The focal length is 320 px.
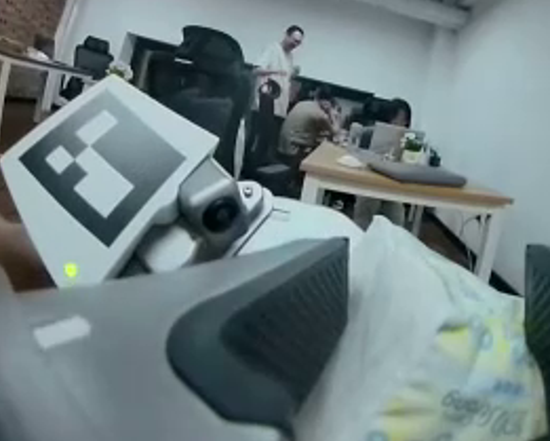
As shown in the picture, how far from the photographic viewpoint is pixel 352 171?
1084 millimetres

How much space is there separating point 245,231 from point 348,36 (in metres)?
4.042

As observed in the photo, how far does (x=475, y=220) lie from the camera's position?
7.591 ft

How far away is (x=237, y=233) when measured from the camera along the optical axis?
6.68 inches

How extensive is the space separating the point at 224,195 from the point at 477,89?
9.672 feet

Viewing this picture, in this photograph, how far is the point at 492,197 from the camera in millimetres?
997

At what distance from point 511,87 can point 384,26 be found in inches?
87.41

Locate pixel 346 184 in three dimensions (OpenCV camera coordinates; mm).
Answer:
(227, -111, 1063)

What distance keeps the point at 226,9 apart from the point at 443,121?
3093mm

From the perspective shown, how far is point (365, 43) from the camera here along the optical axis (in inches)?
135.59

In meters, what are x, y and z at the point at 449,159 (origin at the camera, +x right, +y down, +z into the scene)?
(1.717, -0.535, 2.899)

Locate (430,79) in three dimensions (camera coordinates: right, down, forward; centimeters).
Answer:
(177.5, -162.4, 324.5)

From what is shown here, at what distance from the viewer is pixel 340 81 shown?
3.687m

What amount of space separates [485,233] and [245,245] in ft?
3.879

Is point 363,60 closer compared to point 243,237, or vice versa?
point 243,237

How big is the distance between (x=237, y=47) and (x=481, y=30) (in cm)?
248.6

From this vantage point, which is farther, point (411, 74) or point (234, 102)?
point (411, 74)

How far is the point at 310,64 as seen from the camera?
12.135ft

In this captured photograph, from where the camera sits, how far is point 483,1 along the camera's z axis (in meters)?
2.098

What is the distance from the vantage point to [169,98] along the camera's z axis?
1263 mm

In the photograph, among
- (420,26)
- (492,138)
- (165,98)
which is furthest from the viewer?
(420,26)

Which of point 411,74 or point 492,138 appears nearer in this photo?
point 492,138

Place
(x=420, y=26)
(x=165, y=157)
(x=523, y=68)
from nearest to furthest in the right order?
(x=165, y=157)
(x=523, y=68)
(x=420, y=26)
